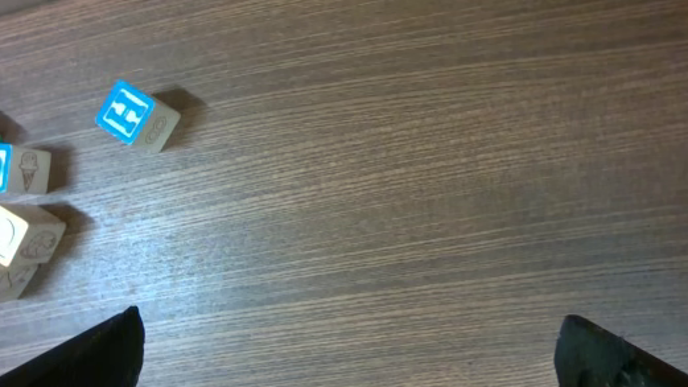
pixel <469, 334> vs pixel <49, 11> nearer: pixel <469, 334>
pixel <581, 349> vs pixel <616, 169> closest: pixel <581, 349>
pixel <251, 69> camera depth (cm): 27.4
sensor-to-pixel <461, 262> distance (cm): 24.7
direct distance pixel <581, 349>–pixel <49, 11> (cm): 37.2
pixel <437, 194> depth value (cm): 25.2
pixel <461, 262> ↔ pixel <437, 194> distance (cm): 4.1
